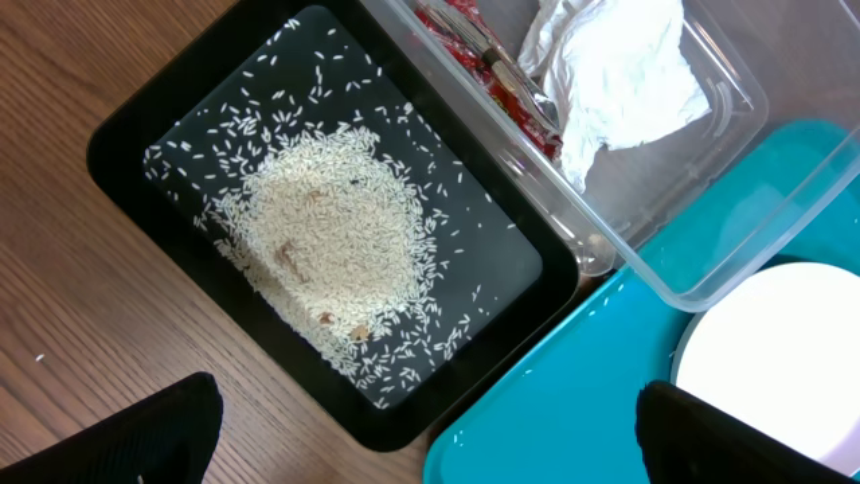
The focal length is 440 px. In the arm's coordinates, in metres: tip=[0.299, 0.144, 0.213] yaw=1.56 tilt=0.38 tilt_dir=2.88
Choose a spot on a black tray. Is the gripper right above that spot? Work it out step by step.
Black tray: pixel (175, 94)
Spot straight below the gripper: (399, 264)
Offset right in the picture ≈ -0.142 m
Offset up in the picture ≈ 0.109 m
Picture right, in the arm's axes = (cos(yaw), sin(yaw)) = (cos(1.56), sin(1.56)) = (0.011, 1.000)
Picture up, in the arm's axes = (-sin(yaw), cos(yaw)) = (-1.000, 0.011)
Move = offset right · picture right + offset up · picture up = -0.142 · (0.011, 1.000) + 0.109 · (-1.000, 0.011) = (-0.111, -0.141) m
New position = tip + move = (0.299, 0.144) + (-0.111, -0.141) = (0.188, 0.003) m
Distance to move = √((-0.111)² + (-0.141)²) = 0.179 m
Lined up (within 0.02 m)? 0.179 ≥ 0.02, so no
